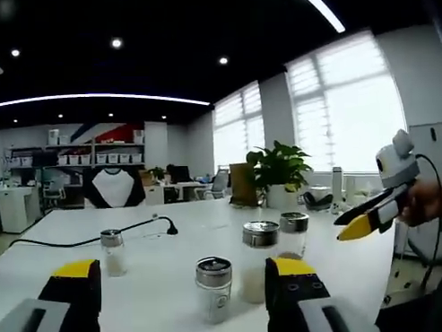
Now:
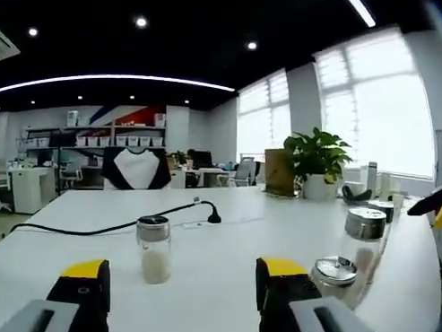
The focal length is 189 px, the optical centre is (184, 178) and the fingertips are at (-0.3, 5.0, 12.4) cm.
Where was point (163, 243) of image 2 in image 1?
[120, 249]
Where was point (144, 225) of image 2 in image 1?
[104, 236]
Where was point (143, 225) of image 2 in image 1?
[104, 236]
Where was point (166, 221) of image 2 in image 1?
[119, 233]
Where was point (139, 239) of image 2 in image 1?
[103, 246]
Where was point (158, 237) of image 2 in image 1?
[114, 244]
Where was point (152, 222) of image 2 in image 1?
[110, 234]
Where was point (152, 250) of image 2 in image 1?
[114, 255]
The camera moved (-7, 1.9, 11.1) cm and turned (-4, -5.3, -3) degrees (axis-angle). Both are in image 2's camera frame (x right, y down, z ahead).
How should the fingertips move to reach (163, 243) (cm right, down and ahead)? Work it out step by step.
Match in image 1: (120, 249)
Lens distortion: too large to triangulate
Depth ≈ 22.9 cm
Right of the camera ≈ -2.7 cm
Down from the camera ≈ 8.3 cm
From the fingertips = (right, down, depth) - fingertips = (-2.7, 8.3, 22.9) - (-0.3, 5.0, 12.4) = (-2.4, 3.3, 10.5) cm
Between the fingers? no
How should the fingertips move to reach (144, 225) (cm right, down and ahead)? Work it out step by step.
Match in image 1: (104, 236)
Lens distortion: too large to triangulate
Depth ≈ 22.2 cm
Right of the camera ≈ -4.9 cm
Down from the camera ≈ 5.8 cm
From the fingertips = (right, down, depth) - fingertips = (-4.9, 5.8, 22.2) - (-0.3, 5.0, 12.4) = (-4.6, 0.8, 9.8) cm
Between the fingers? no
